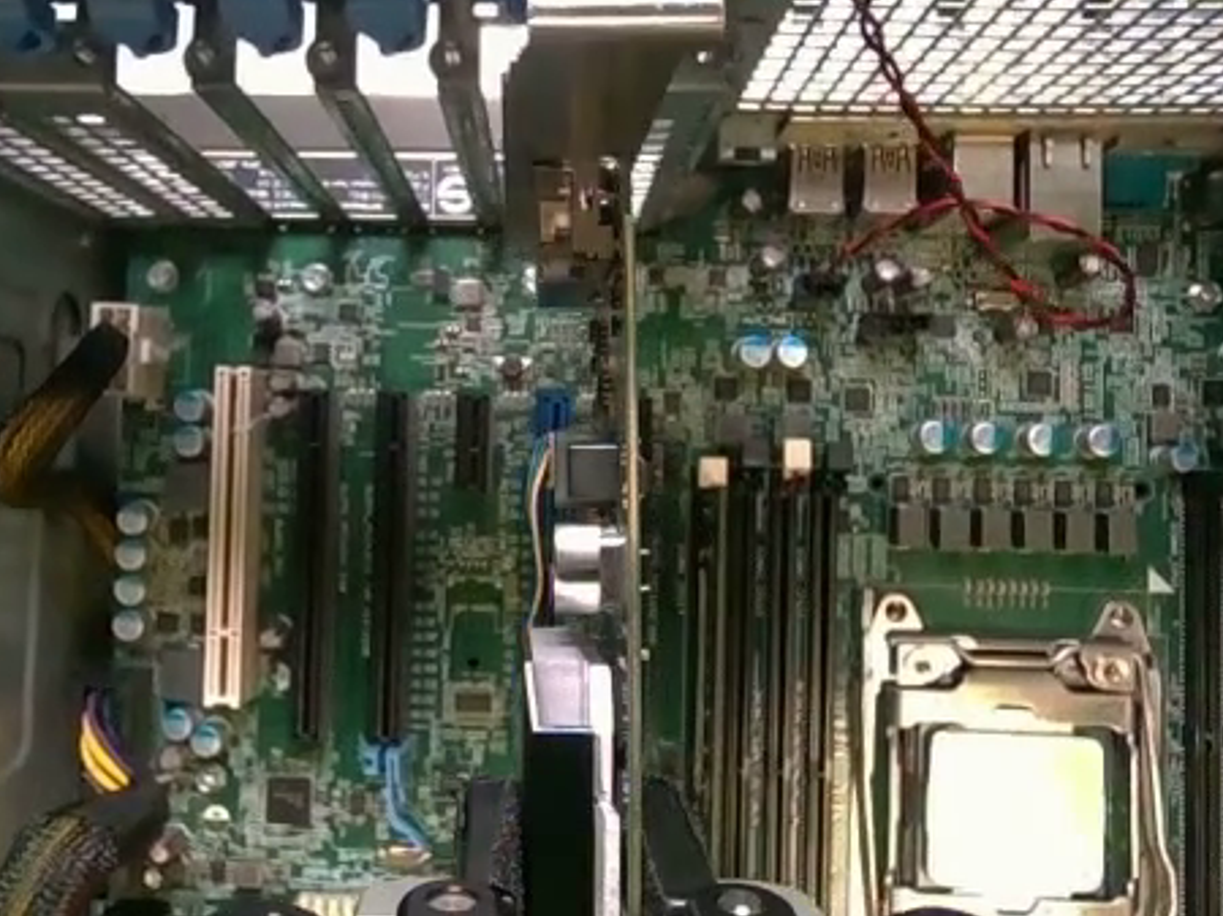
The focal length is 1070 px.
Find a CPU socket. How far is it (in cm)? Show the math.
Pixel: (1012, 786)
Opposite edges: (858, 781), (1165, 792)
Apparent size = √((1165 - 858)² + (792 - 781)²) = 307 px
Actual size ≈ 7.4 cm
Distance = focal length · actual size / apparent size = 1070 · 7.4 / 307 = 25.8 cm
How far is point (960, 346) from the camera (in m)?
0.274
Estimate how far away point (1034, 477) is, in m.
0.271
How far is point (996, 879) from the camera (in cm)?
26.2
